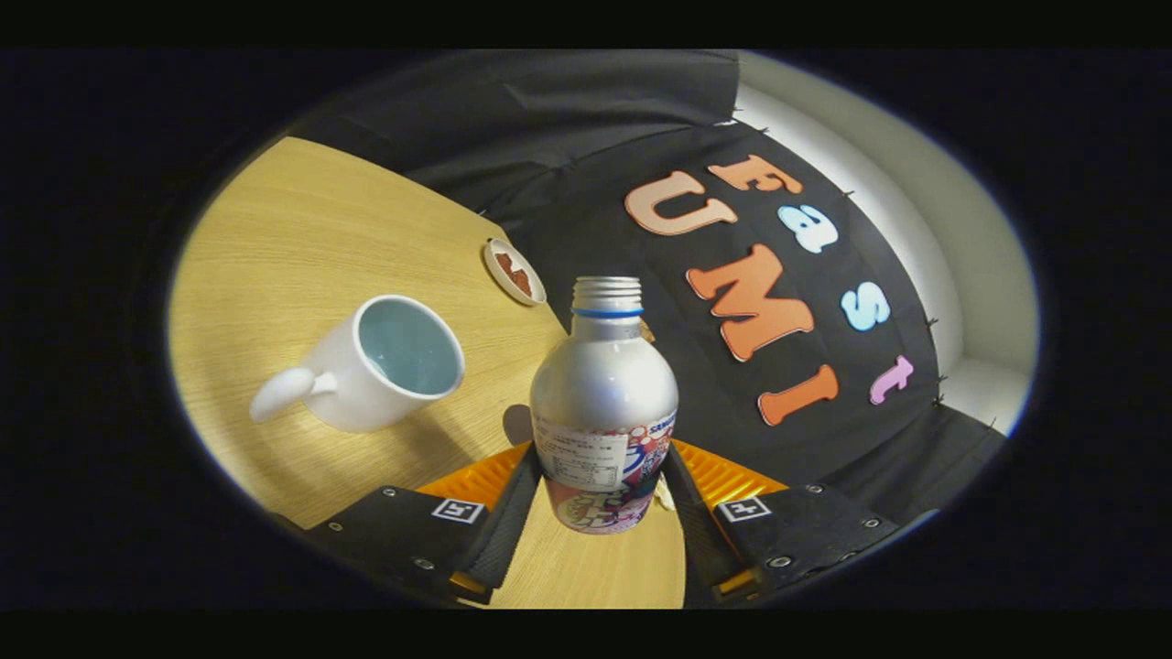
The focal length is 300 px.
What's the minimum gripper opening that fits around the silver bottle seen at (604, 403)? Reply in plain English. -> 2.4 in
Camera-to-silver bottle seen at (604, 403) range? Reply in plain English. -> It's about 4.2 in away.
